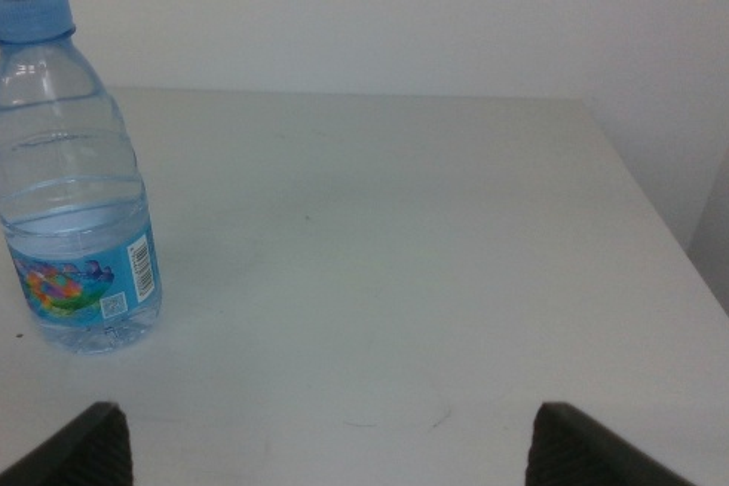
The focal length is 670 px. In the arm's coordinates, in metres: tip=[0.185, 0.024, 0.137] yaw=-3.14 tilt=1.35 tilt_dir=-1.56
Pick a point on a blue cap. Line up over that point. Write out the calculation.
Blue cap: pixel (24, 27)
Where the gripper would land: below the picture
Gap right in the picture ~ -0.108 m
Gap up in the picture ~ 0.171 m
Picture right, in the arm's axes = (cos(yaw), sin(yaw)) = (cos(-3.14), sin(-3.14)) = (-1.000, -0.002)
Picture up, in the arm's axes = (-sin(yaw), cos(yaw)) = (0.002, -1.000)
Move = gap right * picture right + gap up * picture up = -0.108 * (-1.000, -0.002) + 0.171 * (0.002, -1.000) = (0.108, -0.171) m
Goal = tip + move = (0.185, 0.024) + (0.108, -0.171) = (0.293, -0.147) m
Distance to move = sqrt(0.108**2 + (-0.171)**2) = 0.202 m
Lined up to begin with (within 0.02 m)? 0.202 >= 0.02, so no
